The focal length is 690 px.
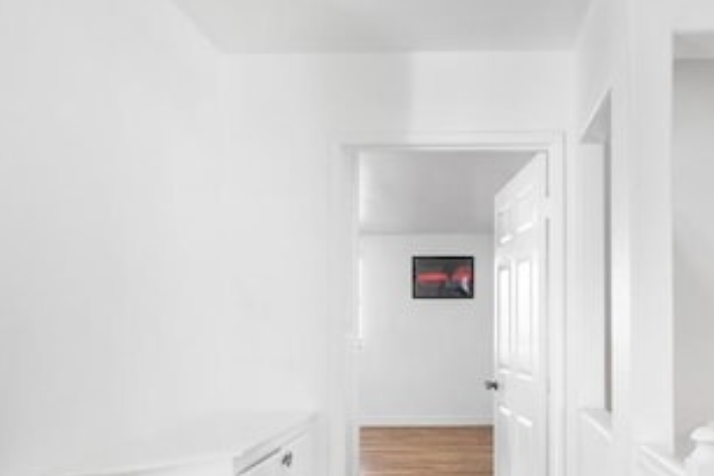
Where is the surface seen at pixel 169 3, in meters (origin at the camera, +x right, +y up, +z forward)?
(-0.63, 0.80, 2.66)

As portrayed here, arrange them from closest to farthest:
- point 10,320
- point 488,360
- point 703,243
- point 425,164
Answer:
1. point 10,320
2. point 703,243
3. point 425,164
4. point 488,360

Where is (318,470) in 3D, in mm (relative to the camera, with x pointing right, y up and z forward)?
(-152, -966, 2799)

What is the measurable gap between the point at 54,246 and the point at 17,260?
0.15 meters

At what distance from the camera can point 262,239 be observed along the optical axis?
2987mm

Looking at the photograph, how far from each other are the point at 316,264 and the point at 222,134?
68 centimetres

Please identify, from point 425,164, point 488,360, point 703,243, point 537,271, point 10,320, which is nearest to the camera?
point 10,320

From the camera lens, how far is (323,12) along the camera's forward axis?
2.67m

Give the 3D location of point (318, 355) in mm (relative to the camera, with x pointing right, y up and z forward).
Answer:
(-148, -500, 2883)

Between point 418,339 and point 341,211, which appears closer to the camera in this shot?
point 341,211

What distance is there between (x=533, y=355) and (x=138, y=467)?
1.76 m

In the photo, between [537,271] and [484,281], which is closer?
[537,271]

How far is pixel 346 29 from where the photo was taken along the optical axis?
2788 millimetres

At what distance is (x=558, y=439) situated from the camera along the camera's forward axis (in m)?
2.66

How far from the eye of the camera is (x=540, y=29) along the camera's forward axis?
266 cm

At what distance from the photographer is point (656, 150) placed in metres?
1.70

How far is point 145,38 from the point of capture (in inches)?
98.9

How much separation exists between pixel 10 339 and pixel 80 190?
1.65 feet

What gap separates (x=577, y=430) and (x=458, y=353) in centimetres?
527

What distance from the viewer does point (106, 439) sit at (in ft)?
6.89

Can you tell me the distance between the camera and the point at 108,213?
225cm

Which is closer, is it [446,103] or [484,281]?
[446,103]

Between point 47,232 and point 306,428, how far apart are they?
3.97 ft
